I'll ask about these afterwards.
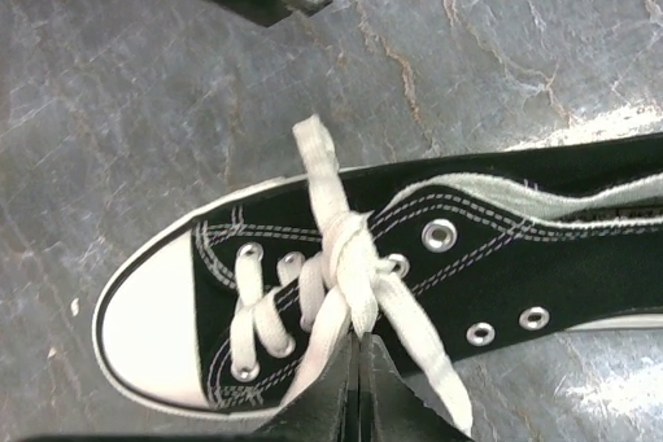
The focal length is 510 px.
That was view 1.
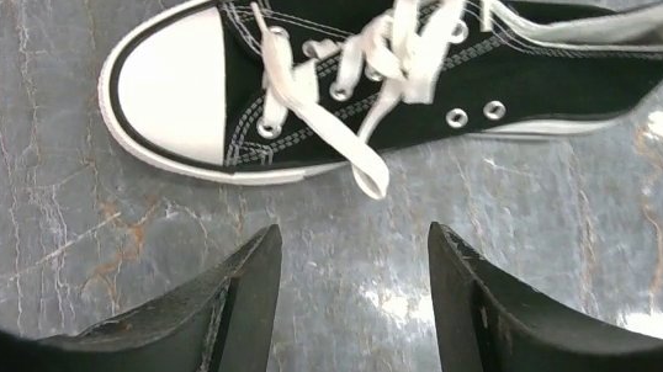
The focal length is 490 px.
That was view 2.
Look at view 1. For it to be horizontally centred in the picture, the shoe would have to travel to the left.
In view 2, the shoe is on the left.
